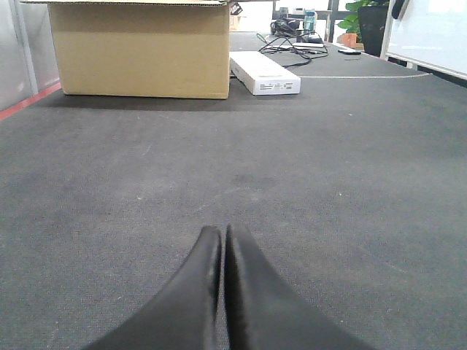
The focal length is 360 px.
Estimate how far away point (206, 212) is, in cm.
46.0
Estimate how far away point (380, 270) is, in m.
0.365
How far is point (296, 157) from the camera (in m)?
0.627
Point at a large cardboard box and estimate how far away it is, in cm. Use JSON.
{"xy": [139, 47], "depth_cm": 93.7}
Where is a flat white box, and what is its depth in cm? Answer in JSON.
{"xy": [264, 73], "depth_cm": 111.0}
